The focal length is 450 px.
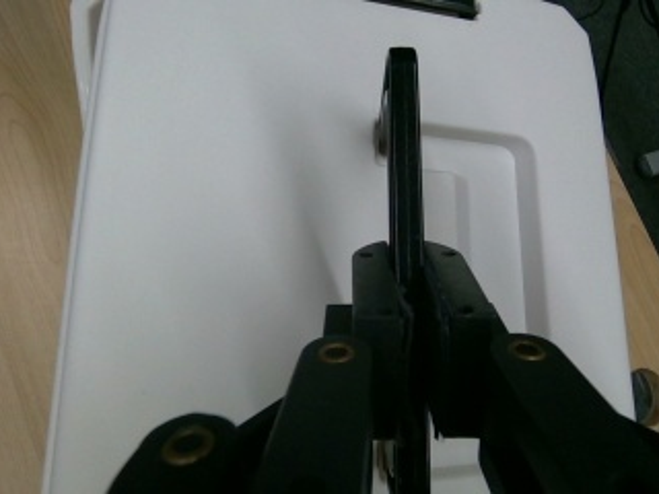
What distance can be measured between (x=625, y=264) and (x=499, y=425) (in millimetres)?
412

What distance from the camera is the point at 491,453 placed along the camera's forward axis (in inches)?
2.75

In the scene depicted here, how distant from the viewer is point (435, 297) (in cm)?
8.1

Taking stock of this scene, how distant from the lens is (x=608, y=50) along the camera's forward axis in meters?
1.283

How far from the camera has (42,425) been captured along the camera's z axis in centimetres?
29.0

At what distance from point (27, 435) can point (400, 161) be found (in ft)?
1.007

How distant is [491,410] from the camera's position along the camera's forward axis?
0.068 meters

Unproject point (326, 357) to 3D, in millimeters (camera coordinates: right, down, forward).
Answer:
(0, 17, 71)

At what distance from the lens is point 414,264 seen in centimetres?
9.4

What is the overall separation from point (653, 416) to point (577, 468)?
0.431m

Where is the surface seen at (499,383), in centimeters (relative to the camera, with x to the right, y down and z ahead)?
(2.5, 2.0, 6.5)

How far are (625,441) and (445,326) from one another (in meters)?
0.030

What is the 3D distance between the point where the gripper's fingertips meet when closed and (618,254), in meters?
0.379

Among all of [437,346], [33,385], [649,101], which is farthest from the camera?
[649,101]

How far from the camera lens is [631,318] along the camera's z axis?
38.3 centimetres

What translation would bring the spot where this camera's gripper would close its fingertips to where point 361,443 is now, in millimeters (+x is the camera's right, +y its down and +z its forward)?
(-14, 17, -58)

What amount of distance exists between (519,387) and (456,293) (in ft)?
0.078

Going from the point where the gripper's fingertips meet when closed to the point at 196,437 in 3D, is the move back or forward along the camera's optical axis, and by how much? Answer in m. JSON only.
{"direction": "back", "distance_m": 0.052}

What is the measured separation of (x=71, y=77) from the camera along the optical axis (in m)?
0.339

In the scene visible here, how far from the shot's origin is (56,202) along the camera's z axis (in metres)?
0.319

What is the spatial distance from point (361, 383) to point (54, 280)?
307mm

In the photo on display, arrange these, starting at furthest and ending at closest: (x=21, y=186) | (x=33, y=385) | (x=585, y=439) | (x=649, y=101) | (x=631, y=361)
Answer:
(x=649, y=101), (x=631, y=361), (x=21, y=186), (x=33, y=385), (x=585, y=439)

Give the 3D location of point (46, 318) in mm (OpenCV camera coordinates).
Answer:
(-182, 46, 303)

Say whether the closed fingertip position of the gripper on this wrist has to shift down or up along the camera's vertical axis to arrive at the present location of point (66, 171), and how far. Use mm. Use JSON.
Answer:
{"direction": "up", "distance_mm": 59}

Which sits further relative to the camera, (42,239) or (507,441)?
(42,239)

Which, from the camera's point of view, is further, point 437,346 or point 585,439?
point 437,346
